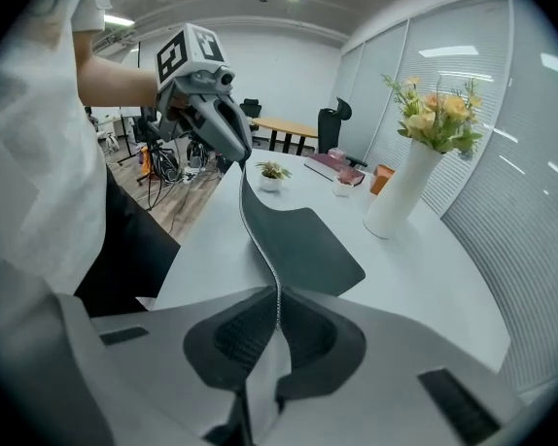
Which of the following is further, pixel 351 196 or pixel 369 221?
pixel 351 196

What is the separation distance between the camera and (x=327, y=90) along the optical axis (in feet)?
7.925

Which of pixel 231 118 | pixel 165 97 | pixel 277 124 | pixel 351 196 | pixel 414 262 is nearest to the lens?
pixel 165 97

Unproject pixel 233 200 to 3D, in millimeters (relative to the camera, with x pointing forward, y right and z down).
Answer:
(347, -111, -54)

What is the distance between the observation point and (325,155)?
62.3 centimetres

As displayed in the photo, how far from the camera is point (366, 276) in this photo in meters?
0.249

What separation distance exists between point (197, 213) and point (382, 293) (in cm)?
159.6

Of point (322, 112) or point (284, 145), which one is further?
point (284, 145)

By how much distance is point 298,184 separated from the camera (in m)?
0.467

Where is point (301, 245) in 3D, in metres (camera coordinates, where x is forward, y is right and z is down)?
(0.281, 0.044, 0.044)

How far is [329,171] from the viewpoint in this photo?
1.734 feet

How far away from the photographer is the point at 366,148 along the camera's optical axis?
1.462 metres

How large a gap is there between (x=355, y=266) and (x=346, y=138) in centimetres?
231.2

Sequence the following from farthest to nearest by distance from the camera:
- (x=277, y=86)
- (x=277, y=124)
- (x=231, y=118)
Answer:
(x=277, y=86)
(x=277, y=124)
(x=231, y=118)

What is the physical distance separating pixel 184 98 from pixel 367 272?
1.323 ft

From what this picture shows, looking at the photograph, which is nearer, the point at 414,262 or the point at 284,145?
the point at 414,262

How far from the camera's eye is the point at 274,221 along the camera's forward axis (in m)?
0.317

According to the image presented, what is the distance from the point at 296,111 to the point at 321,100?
2.055 ft

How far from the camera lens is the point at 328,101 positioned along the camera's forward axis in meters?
2.566

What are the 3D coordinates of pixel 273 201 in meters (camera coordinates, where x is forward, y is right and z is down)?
(0.371, -0.014, -0.055)

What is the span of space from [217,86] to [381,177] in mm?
595

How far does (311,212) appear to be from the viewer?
0.365 metres

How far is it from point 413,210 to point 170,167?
2354 millimetres
